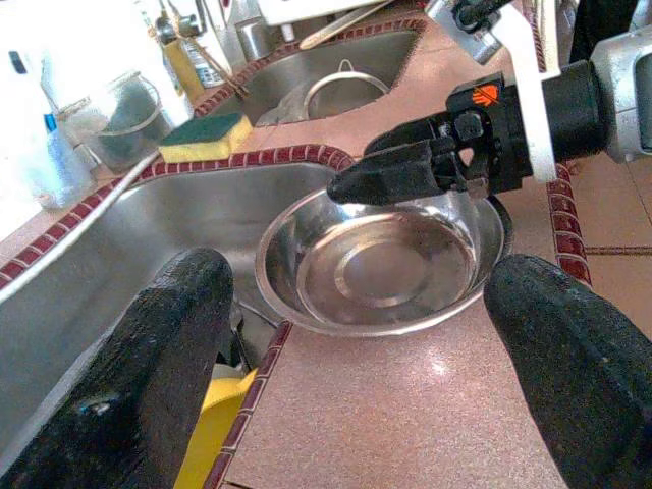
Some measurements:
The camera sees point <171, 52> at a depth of 66 centimetres.
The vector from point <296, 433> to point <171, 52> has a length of 66 centimetres.
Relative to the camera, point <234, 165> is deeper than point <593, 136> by 26 centimetres.
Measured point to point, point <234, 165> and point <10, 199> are 26 centimetres apart.
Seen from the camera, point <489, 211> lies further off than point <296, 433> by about 4 centimetres.
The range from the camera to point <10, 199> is 47 centimetres.
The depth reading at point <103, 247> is 47 centimetres.
